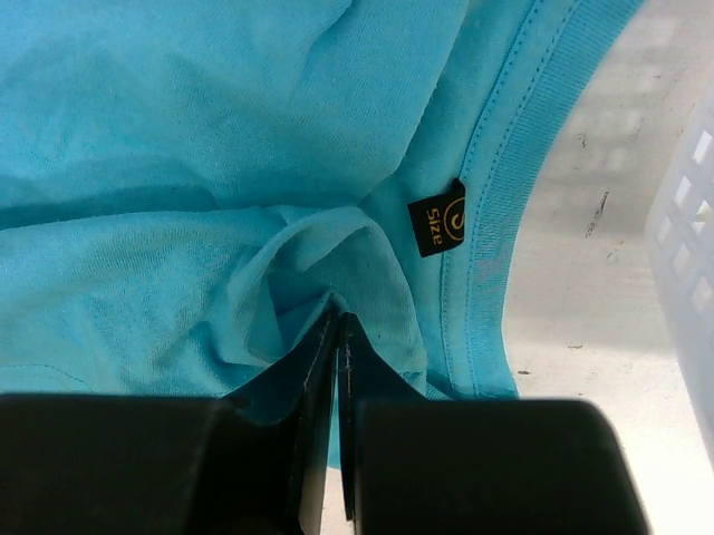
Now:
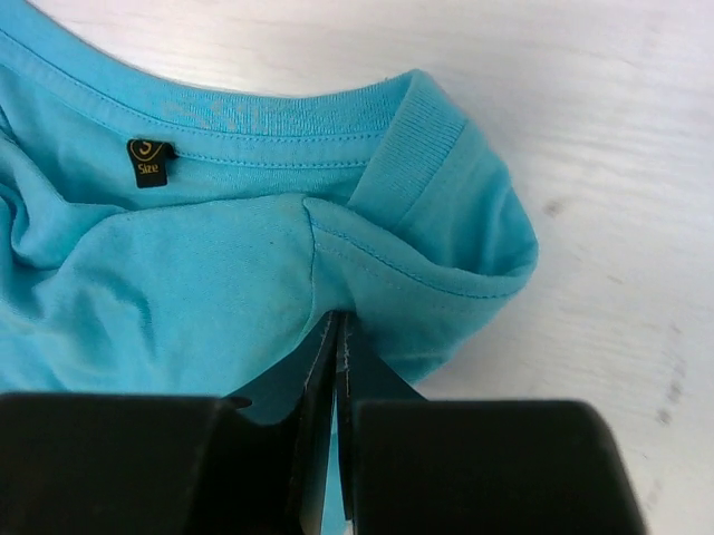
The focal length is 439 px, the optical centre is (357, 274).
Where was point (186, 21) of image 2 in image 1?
out of view
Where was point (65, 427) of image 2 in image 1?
on the gripper
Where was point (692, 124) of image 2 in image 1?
out of view
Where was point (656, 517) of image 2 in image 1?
out of view
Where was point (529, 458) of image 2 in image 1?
on the gripper
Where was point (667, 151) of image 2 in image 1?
out of view
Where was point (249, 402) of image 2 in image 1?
on the gripper
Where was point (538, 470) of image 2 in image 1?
on the gripper
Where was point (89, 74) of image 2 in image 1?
out of view
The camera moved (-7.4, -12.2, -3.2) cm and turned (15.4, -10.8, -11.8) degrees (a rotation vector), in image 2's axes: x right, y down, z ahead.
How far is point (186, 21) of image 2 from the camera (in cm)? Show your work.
In image 1: out of view, so can't triangulate
Estimated depth ≈ 13.4 cm
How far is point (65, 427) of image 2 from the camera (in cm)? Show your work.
In image 1: it moves with the camera, so can't triangulate
Estimated depth ≈ 3.3 cm
